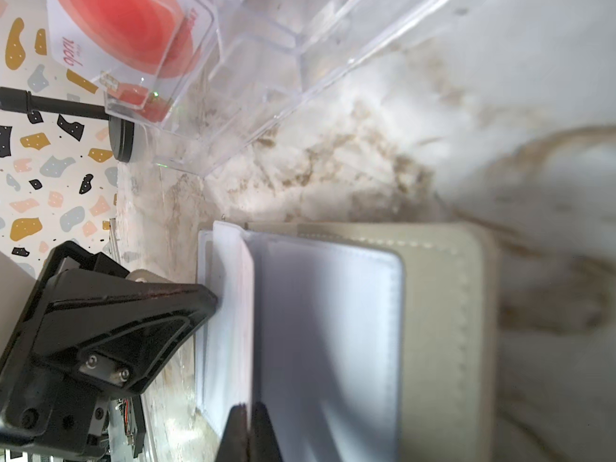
Prompt: What is the true 3D distance from the surface at <378, 347> to the surface at <212, 212> (cm)? Format: JSON
Response: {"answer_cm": 12.5}

Prompt: Compared with the surface at <59, 77>, is the surface at <212, 212> closer to the camera? Format: JSON
Response: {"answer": true}

Prompt: camera-to-surface at <4, 241> minus camera-to-surface at <177, 435> (cm)? Format: JSON
Response: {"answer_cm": 26.6}

Prompt: What's the camera's distance to the surface at <343, 111> (cm)? Format: JSON
Response: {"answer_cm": 9.6}

Prompt: Could you estimate how far the surface at <378, 347> is from the camera (cm)? Format: JSON
Response: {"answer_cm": 7.2}

Prompt: Can you tell how far the surface at <414, 45> is from the camera (cm)? Format: JSON
Response: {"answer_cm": 7.9}

